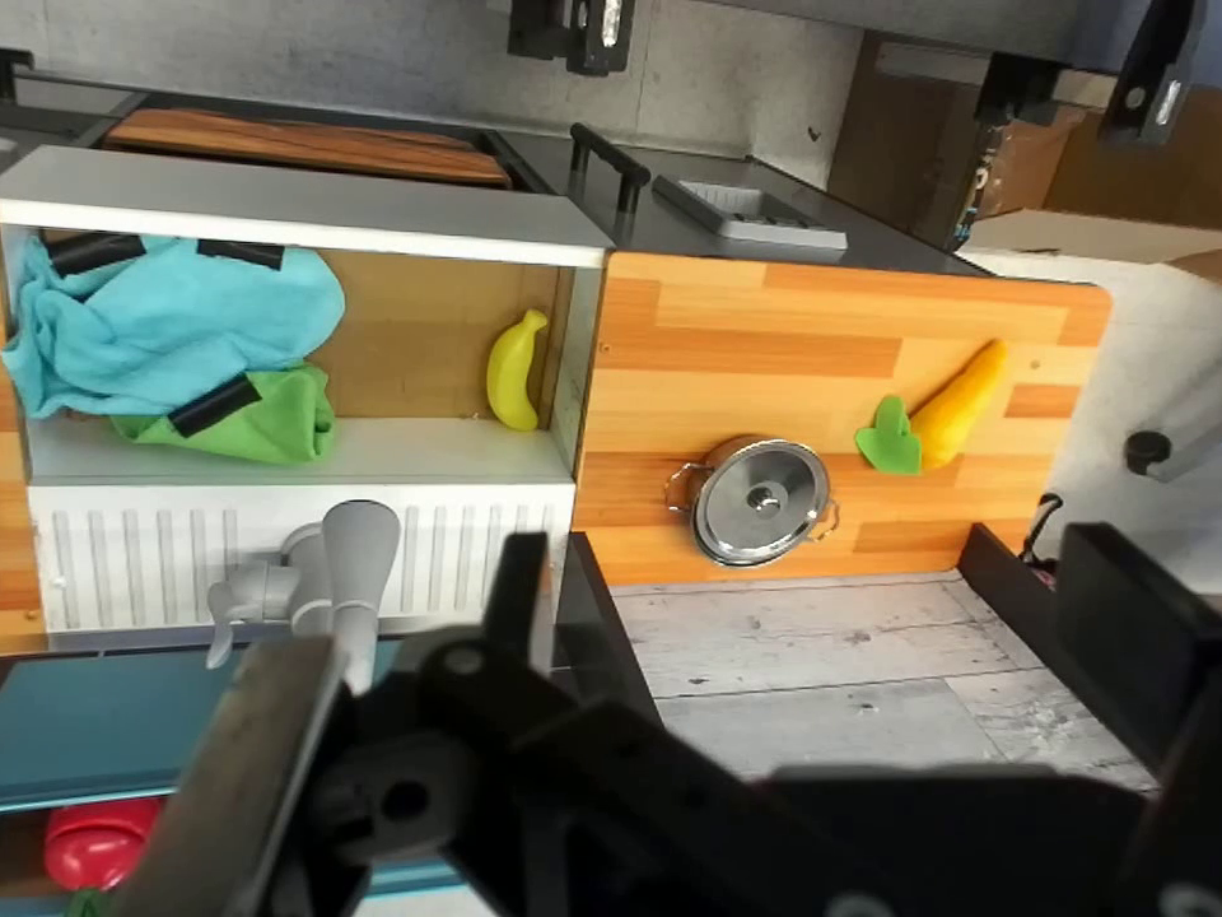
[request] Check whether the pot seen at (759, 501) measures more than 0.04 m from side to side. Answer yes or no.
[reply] yes
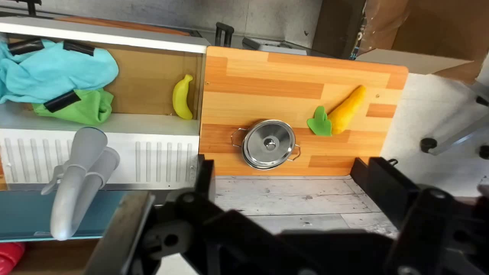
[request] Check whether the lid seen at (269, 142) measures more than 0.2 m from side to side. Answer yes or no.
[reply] no
